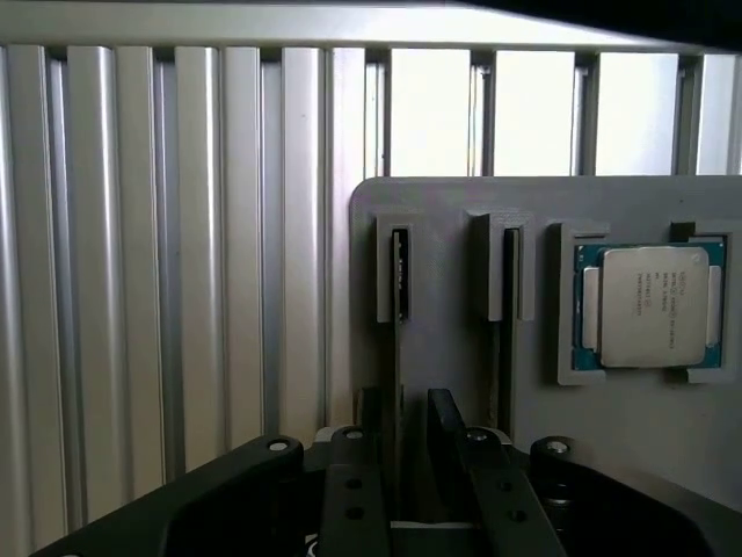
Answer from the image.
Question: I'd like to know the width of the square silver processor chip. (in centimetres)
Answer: 3.8 centimeters

